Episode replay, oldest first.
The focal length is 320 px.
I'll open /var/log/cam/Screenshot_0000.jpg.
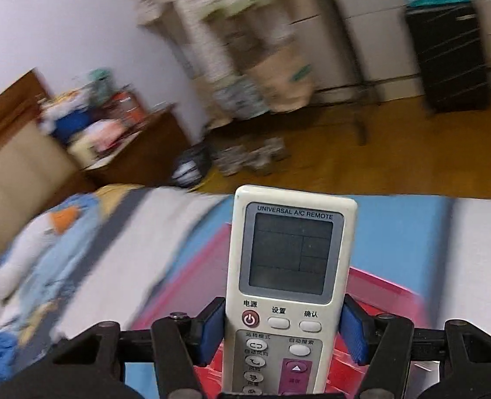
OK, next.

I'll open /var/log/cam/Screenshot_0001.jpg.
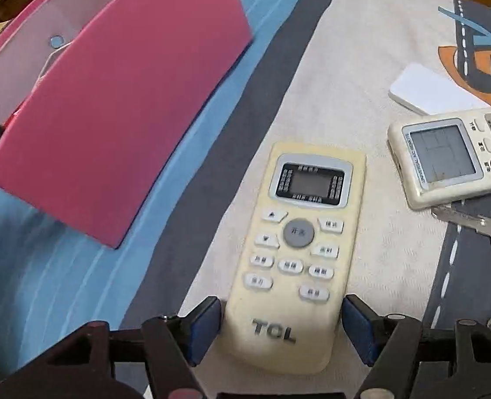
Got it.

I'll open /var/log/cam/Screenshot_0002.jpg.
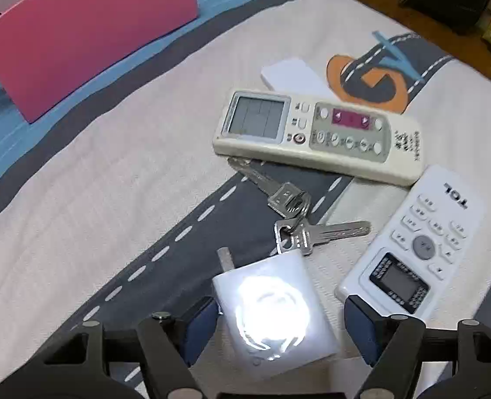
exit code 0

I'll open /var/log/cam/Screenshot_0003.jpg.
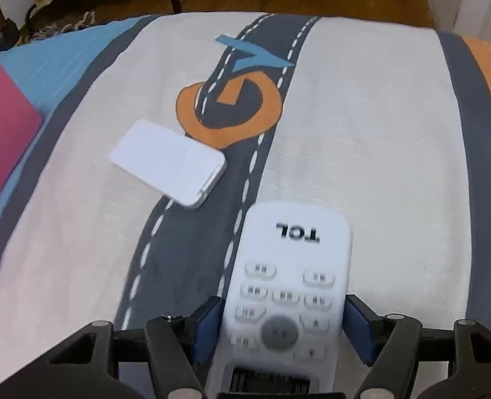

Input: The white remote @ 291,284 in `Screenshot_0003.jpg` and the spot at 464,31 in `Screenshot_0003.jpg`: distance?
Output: 1.139 m
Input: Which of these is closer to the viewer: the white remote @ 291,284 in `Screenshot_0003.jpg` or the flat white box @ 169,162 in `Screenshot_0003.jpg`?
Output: the white remote
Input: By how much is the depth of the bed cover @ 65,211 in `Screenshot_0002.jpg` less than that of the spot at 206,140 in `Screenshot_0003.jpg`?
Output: 0.028 m
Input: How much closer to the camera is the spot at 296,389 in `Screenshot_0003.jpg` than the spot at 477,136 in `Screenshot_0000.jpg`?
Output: 0.968 m
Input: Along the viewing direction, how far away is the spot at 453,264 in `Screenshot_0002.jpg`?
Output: 0.147 m
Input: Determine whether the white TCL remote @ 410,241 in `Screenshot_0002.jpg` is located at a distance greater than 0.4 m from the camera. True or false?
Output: false
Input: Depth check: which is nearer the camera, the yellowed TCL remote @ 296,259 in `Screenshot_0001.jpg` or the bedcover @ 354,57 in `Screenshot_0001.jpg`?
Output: the yellowed TCL remote
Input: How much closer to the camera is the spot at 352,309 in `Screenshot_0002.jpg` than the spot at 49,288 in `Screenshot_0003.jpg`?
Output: 0.057 m
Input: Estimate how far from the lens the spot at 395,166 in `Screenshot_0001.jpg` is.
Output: 0.168 m
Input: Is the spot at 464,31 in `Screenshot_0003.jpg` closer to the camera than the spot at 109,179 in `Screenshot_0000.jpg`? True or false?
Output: true
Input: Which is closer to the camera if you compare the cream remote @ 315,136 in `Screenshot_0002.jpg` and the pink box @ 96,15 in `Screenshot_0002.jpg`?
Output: the cream remote
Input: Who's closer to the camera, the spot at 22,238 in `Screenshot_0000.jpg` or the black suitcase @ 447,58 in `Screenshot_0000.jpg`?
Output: the spot at 22,238 in `Screenshot_0000.jpg`
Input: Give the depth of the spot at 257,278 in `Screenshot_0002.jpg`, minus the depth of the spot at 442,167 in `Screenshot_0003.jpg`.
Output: -0.048 m
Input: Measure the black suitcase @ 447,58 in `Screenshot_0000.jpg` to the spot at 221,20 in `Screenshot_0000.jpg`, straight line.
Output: 1.008 m
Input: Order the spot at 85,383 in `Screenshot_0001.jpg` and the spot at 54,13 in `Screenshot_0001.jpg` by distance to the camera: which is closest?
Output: the spot at 85,383 in `Screenshot_0001.jpg`
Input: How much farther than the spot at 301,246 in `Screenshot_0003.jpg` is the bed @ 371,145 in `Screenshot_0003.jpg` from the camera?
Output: 0.068 m
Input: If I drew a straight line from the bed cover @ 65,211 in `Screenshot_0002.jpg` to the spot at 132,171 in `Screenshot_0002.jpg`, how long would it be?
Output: 0.051 m
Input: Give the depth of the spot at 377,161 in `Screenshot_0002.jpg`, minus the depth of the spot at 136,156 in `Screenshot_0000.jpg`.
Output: -1.044 m
